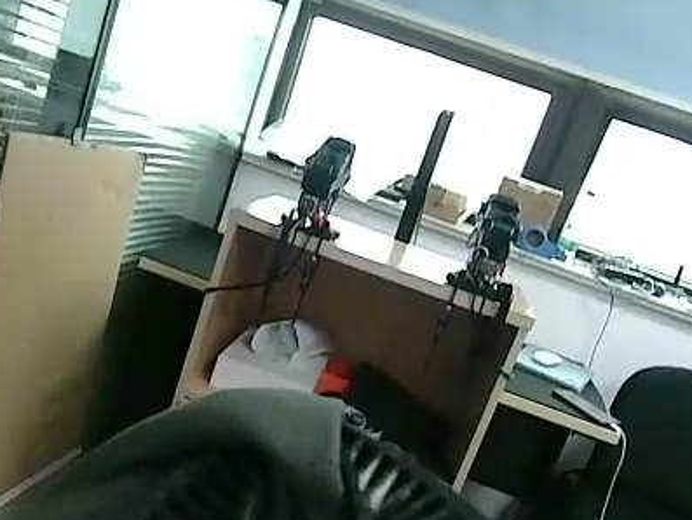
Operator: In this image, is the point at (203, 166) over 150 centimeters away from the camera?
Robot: Yes
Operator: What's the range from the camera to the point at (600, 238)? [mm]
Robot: 2576 millimeters
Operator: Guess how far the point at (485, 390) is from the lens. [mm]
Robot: 1698 millimeters
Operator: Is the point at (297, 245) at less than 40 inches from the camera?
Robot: No
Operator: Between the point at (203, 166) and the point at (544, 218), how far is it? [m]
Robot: 1.074 meters
